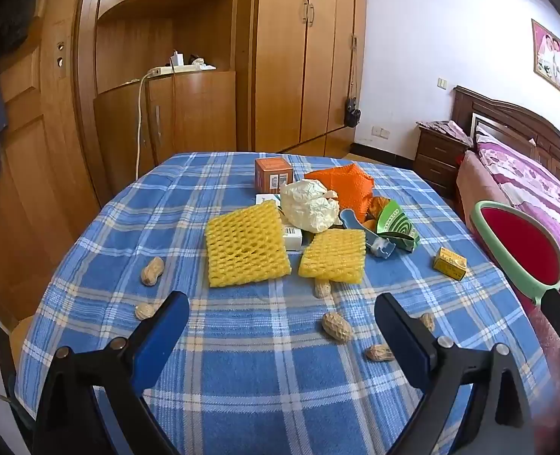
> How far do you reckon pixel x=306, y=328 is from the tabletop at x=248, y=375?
Roughly 59mm.
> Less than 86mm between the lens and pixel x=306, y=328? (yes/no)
No.
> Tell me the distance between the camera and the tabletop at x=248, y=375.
Roughly 137mm.
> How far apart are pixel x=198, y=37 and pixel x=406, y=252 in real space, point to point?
Roughly 1121mm.
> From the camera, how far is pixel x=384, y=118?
Roughly 1902mm.
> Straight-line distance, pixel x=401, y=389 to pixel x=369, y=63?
Roughly 2402mm.
